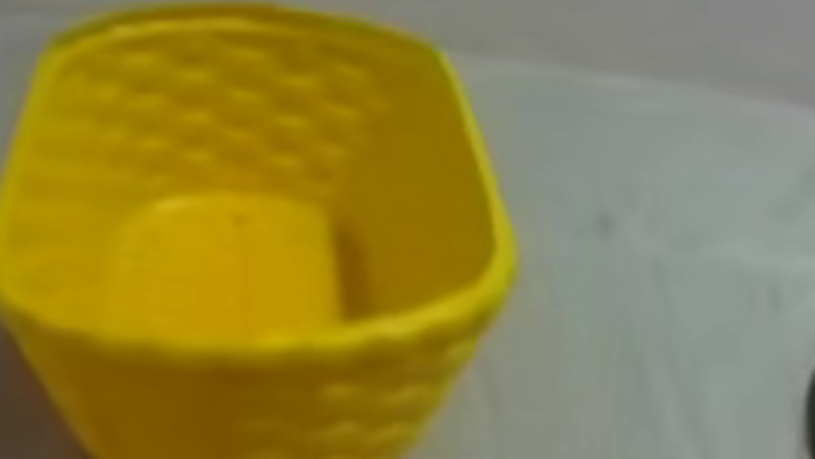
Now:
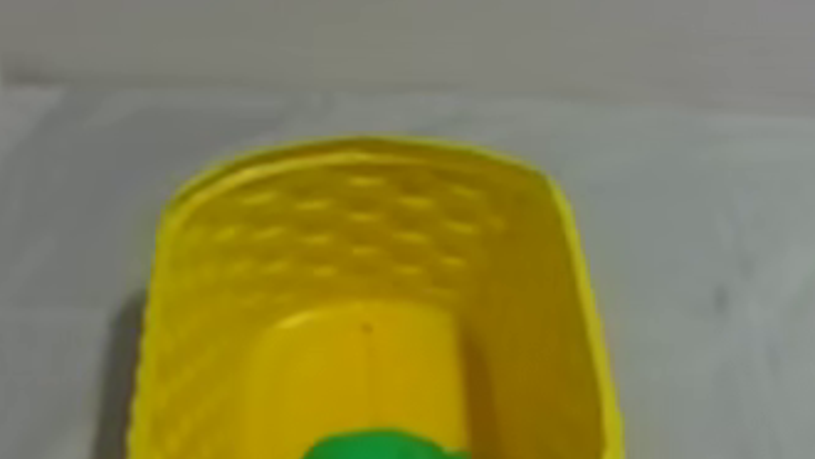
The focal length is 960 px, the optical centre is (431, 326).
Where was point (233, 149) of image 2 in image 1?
hidden
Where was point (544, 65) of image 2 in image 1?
[430, 15]
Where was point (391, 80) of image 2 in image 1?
hidden
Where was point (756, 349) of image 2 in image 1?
[643, 266]
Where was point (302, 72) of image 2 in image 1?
hidden
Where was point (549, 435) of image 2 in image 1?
[433, 286]
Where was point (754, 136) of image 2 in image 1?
[636, 96]
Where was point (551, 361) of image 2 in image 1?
[437, 215]
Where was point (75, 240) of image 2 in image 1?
out of view
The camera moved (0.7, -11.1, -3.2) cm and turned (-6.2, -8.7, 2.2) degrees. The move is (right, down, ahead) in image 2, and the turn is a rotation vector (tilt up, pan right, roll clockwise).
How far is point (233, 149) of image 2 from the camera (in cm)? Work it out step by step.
Same point in image 1: hidden, so can't triangulate
Estimated depth ≈ 63.7 cm
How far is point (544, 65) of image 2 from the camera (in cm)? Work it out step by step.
Same point in image 1: (430, 15)
Lens distortion: too large to triangulate
Estimated depth ≈ 66.3 cm
